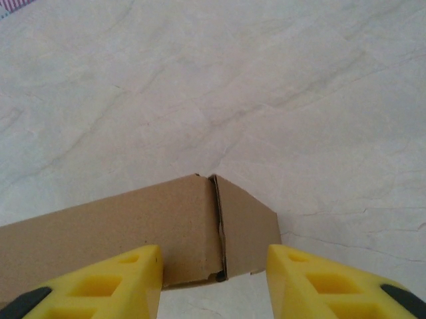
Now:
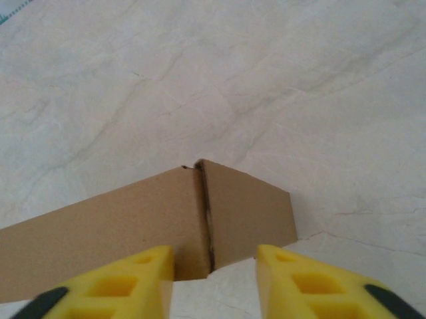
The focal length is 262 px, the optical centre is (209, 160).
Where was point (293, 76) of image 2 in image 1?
[262, 93]
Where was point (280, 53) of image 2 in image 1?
[251, 73]
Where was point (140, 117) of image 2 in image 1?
[119, 127]
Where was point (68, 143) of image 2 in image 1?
[43, 152]
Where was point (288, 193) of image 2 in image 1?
[257, 197]
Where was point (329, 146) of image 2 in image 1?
[294, 155]
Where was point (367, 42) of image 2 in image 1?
[324, 67]
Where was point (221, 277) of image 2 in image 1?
hidden
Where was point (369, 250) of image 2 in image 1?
[328, 247]
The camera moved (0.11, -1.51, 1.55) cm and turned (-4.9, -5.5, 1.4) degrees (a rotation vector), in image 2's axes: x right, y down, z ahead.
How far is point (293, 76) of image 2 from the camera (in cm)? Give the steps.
In image 1: (262, 93)
Lens distortion: small
With the camera's turn undone = (262, 93) rotated by (4.9, 5.5, -1.4) degrees = (289, 65)
Shift in y = 65 - 76 = -11 px
Pixels from centre = 65 - 160 = -95 px
Depth = (focal length * move down - pixels from centre * move ahead) / shift = (262 * (-1.51) - (-95) * 1.55) / (-11) = (-395.62 - (-147.25)) / (-11) = -248.37 / (-11) = 22.6 cm
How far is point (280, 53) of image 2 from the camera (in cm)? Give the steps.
In image 1: (251, 73)
Lens distortion: small
With the camera's turn undone = (251, 73) rotated by (4.9, 5.5, -1.4) degrees = (277, 44)
Shift in y = 44 - 53 = -9 px, too small to triangulate
Depth by eye: about 24.0 cm
